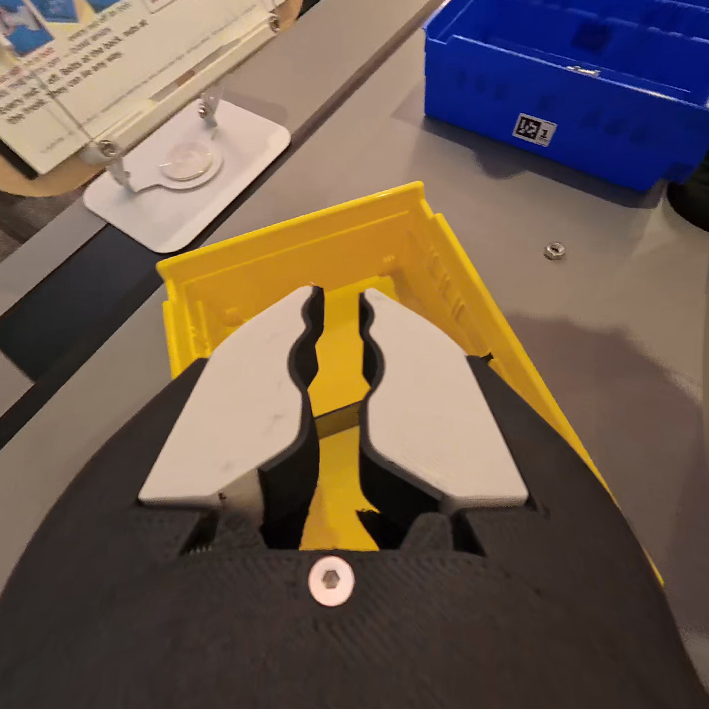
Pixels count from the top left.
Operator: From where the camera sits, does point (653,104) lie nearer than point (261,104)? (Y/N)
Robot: Y
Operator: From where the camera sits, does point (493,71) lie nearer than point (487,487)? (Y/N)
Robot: N
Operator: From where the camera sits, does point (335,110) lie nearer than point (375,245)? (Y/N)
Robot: N
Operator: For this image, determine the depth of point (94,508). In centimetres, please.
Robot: 6.4
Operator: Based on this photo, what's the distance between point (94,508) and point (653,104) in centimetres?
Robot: 46.2
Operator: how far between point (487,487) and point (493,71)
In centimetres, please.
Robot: 44.1
